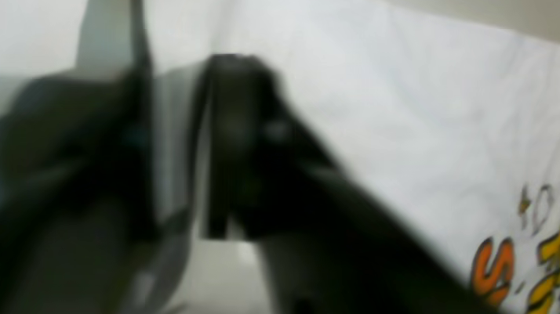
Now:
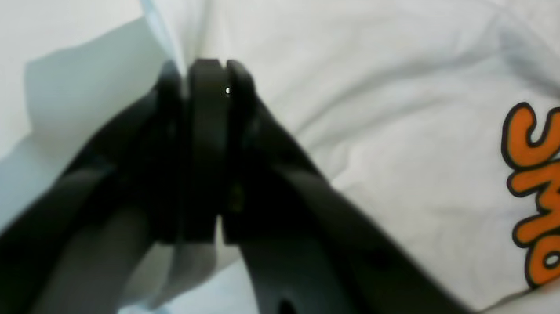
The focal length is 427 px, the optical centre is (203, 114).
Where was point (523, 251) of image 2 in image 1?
out of view
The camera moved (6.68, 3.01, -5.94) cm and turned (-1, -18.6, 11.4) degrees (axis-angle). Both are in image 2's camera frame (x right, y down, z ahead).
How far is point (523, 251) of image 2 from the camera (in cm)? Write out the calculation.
In image 1: out of view, so can't triangulate
Depth by eye ≈ 26.3 cm
